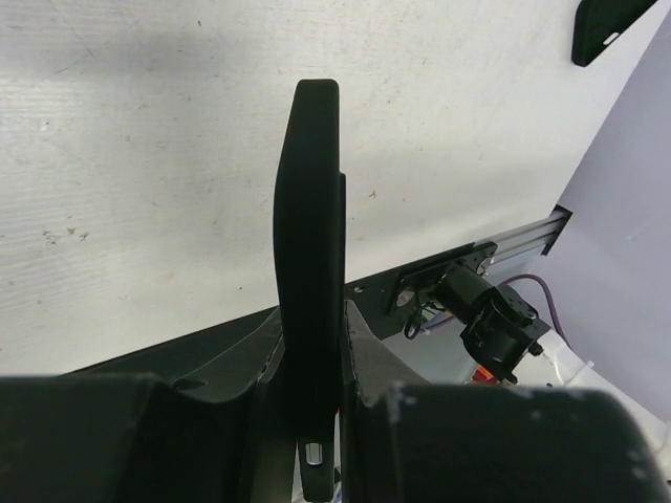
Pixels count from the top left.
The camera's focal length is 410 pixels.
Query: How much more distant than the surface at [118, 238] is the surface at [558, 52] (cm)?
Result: 15.7
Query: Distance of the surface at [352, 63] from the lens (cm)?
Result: 27.8
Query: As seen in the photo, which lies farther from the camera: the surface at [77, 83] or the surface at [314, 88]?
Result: surface at [77, 83]
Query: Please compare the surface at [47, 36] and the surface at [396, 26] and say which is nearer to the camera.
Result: surface at [47, 36]
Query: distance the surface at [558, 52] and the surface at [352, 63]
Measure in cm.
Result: 26.3
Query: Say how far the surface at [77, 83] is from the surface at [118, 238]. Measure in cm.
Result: 9.4
